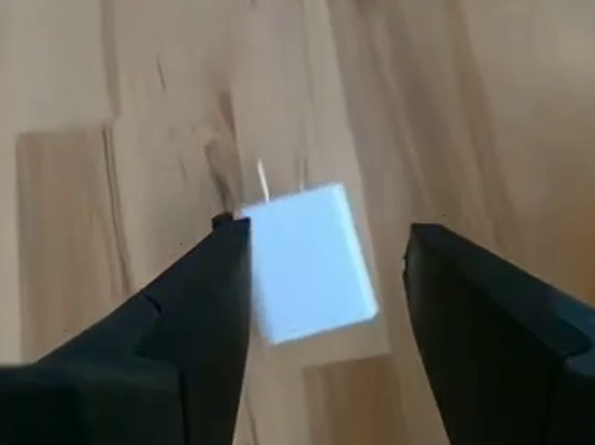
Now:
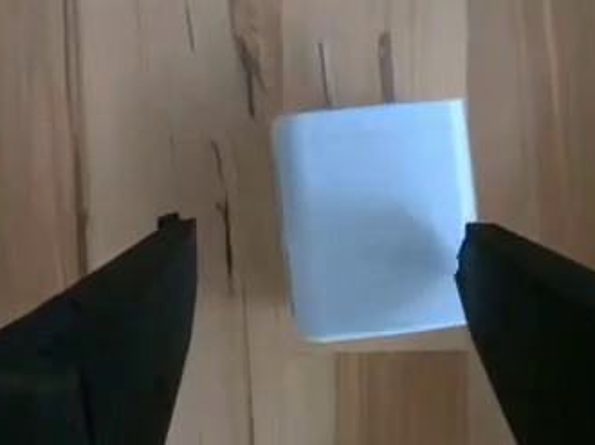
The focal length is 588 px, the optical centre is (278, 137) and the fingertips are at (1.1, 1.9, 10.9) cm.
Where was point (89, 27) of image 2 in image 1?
[122, 179]
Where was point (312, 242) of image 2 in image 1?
[270, 279]
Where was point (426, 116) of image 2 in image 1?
[321, 195]
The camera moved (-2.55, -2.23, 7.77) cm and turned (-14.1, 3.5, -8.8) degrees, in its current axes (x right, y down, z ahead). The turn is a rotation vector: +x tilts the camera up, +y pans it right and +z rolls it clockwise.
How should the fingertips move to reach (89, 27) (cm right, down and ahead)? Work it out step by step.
Same point in image 1: (122, 179)
Lens distortion: small
With the camera's turn undone = (122, 179) rotated by (14.1, -3.5, 8.8) degrees = (86, 5)
Disparity in y = 5 - 27 = -22 px
Pixels from centre = 5 - 137 = -132 px
Depth = (focal length * move down - pixels from centre * move ahead) / disparity = (588 * (-2.23) - (-132) * 7.77) / (-22) = (-1311.24 - (-1025.64)) / (-22) = -285.6 / (-22) = 13.0 cm
Right of the camera = (x - centre x) * depth / focal length = (89 - 278) * 13.0 / 588 = -4.2 cm
Down from the camera = (y - centre y) * depth / focal length = (27 - 137) * 13.0 / 588 = -2.4 cm
Offset = (right, down, depth) - fingertips = (-4.2, -2.4, 13.0) - (1.1, 1.9, 10.9) = (-5.3, -4.3, 2.1) cm
Would the fingertips close on that exact spot? no
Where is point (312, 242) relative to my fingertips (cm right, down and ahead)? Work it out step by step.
Same point in image 1: (270, 279)
Lens distortion: small
With the camera's turn undone = (270, 279) rotated by (14.1, -3.5, 8.8) degrees = (225, 127)
Disparity in y = 127 - 242 = -115 px
Pixels from centre = 127 - 137 = -10 px
Depth = (focal length * move down - pixels from centre * move ahead) / disparity = (588 * (-2.23) - (-10) * 7.77) / (-115) = (-1311.24 - (-77.7)) / (-115) = -1233.54 / (-115) = 10.7 cm
Right of the camera = (x - centre x) * depth / focal length = (312 - 278) * 10.7 / 588 = 0.6 cm
Down from the camera = (y - centre y) * depth / focal length = (242 - 137) * 10.7 / 588 = 1.9 cm
Offset = (right, down, depth) - fingertips = (0.6, 1.9, 10.7) - (1.1, 1.9, 10.9) = (-0.5, 0.0, -0.2) cm
Would the fingertips close on that exact spot? yes
